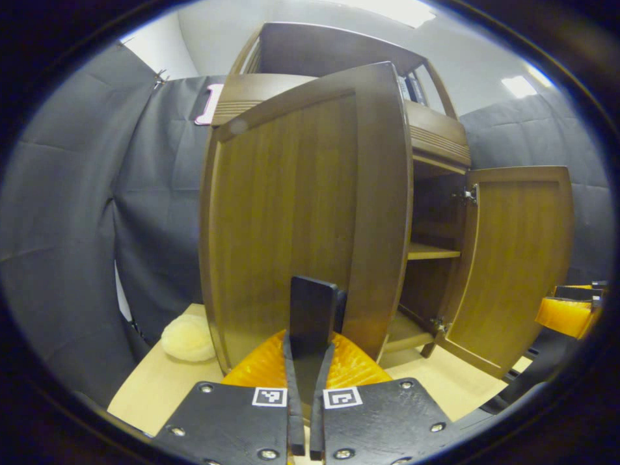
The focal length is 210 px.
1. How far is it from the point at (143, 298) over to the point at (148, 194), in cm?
44.9 centimetres or so.
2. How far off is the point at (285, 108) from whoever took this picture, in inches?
Looks like 5.6 inches.
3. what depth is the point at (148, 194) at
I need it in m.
The point at (148, 194) sits about 0.567 metres away.
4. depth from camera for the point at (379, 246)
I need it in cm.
11.2 centimetres, roughly.
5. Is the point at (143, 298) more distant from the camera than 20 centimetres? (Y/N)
Y
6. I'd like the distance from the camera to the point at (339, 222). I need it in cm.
12.8 centimetres from the camera.
